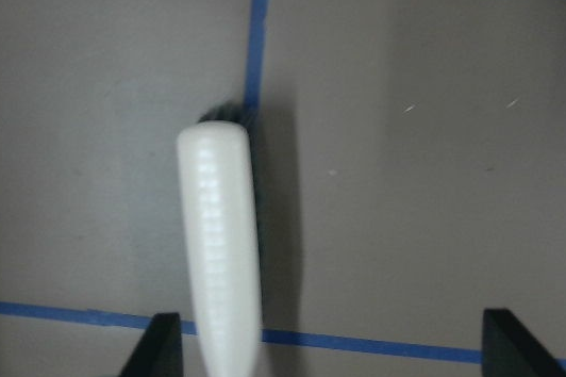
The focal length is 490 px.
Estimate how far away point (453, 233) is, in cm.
32.0
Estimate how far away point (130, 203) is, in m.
0.326
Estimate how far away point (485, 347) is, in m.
0.144
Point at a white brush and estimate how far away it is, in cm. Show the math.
Position in the image: (214, 154)
Edge pixels: (188, 264), (258, 257)
Size in pixels = √((258 − 188)² + (264 − 257)²) = 70 px
True size ≈ 3.9 cm
Distance from the camera = focal length × true size ÷ size in pixels = 490 × 3.9 ÷ 70 = 27.3 cm
